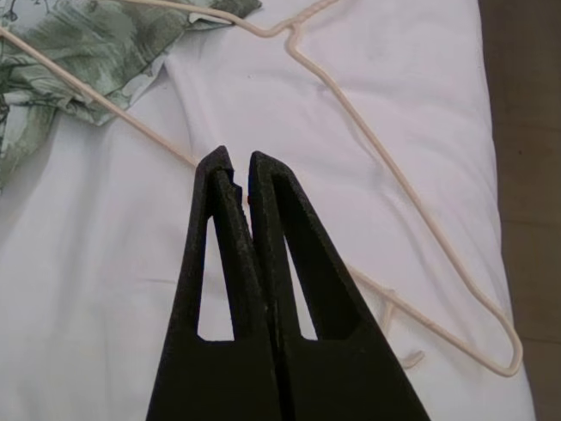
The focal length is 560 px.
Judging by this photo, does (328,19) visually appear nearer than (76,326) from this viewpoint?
No

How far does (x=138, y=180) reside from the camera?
29.8 cm

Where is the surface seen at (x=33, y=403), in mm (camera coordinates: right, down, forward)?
(-117, 92, 250)

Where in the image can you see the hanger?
[393,167]

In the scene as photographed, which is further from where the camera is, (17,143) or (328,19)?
(328,19)

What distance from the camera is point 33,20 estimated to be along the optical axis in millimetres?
321

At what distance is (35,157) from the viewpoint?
0.967 feet

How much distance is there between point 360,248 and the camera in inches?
11.94

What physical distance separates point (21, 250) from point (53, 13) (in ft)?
0.498

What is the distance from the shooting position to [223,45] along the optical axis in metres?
0.341

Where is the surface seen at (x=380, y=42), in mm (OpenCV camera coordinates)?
(62, -108, 364)

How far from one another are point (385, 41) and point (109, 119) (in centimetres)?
18.3

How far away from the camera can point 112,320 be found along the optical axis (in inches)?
10.62

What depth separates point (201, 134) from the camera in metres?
0.311

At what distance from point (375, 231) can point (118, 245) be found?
0.137 metres

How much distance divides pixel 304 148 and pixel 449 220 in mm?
90

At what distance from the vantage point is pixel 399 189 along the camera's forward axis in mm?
325
